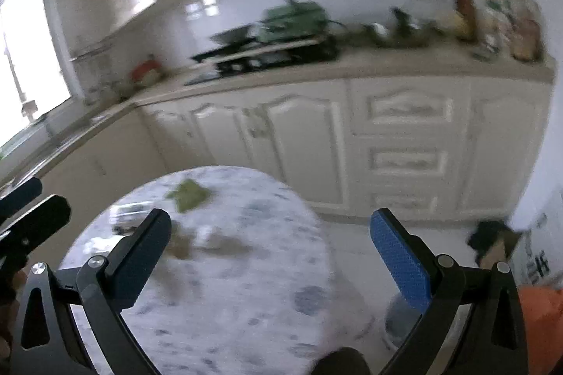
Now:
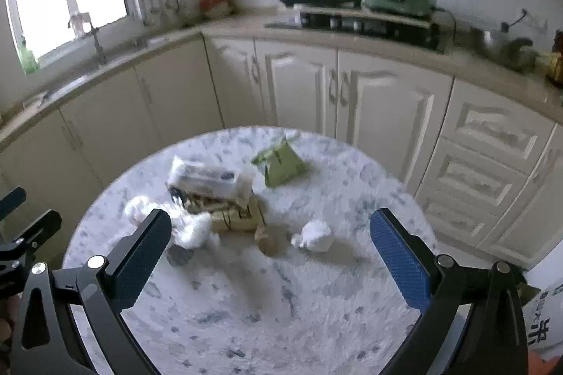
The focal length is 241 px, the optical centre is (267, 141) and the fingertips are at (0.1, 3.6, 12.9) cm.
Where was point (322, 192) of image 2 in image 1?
[220, 207]
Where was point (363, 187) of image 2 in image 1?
[252, 194]
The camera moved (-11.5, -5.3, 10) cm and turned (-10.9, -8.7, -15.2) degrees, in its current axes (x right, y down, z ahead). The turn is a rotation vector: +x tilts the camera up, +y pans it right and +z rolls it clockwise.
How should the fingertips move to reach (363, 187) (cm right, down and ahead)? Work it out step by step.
Same point in image 1: (252, 194)
Lens distortion: too large to triangulate
Depth ≈ 32.2 cm
Right of the camera ≈ 13.8 cm
Down from the camera ≈ 6.6 cm
Offset = (right, down, depth) - fingertips = (13.8, 6.6, 32.2) - (0.1, 3.6, 12.9) = (13.7, 3.0, 19.3) cm
Between the fingers? no
